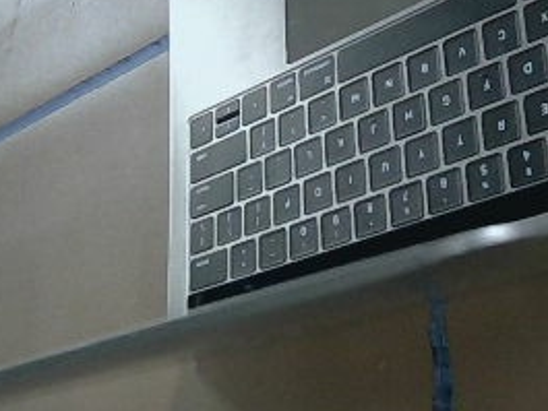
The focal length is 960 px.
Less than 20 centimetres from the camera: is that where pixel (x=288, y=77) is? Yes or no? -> No.
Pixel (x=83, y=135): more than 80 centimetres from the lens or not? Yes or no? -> No.
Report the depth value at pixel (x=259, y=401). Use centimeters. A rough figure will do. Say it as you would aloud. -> Forty-three centimetres.
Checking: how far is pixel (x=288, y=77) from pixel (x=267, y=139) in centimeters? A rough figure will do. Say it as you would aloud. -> Three centimetres.
